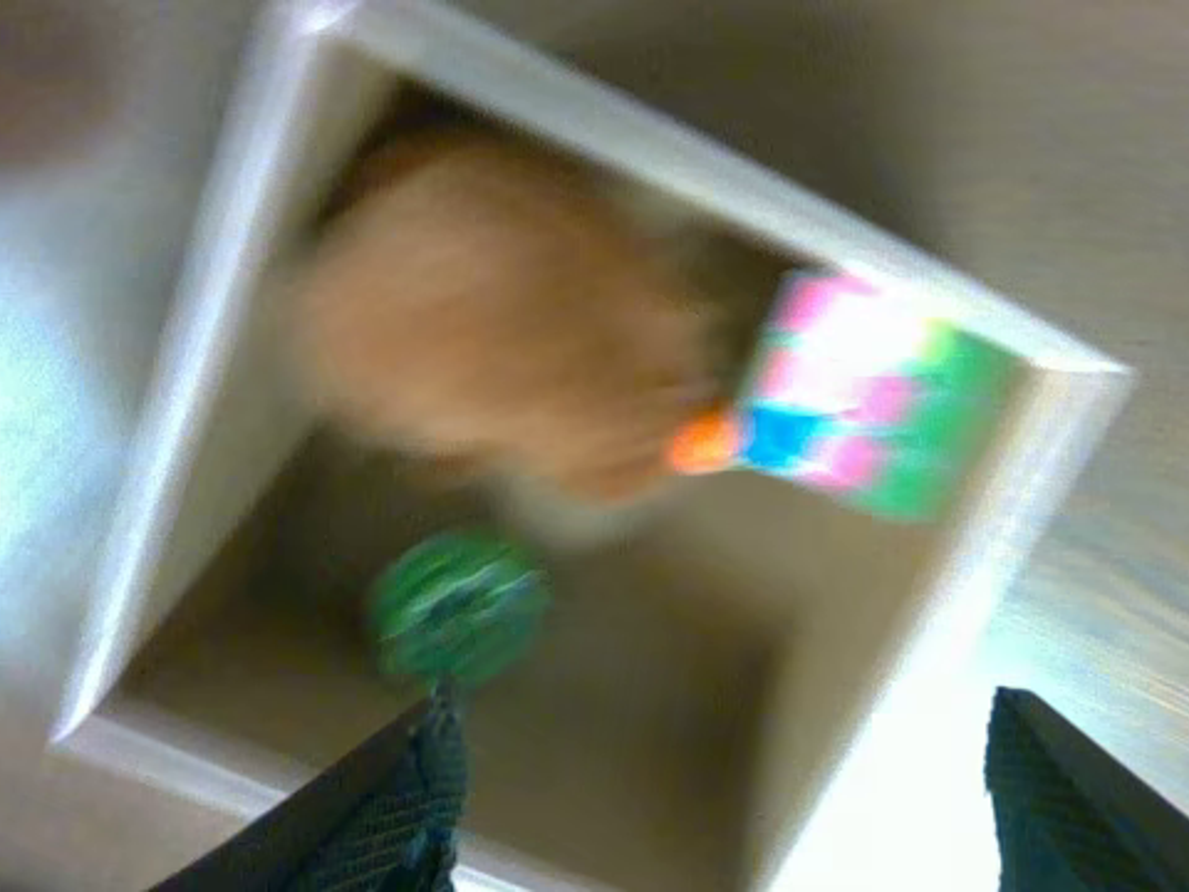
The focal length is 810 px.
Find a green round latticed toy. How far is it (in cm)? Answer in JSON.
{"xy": [461, 593], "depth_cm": 27.1}
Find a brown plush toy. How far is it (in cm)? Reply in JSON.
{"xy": [501, 333], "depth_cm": 19.3}
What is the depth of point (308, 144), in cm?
17.7
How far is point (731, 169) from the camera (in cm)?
17.4
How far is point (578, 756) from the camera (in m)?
0.26
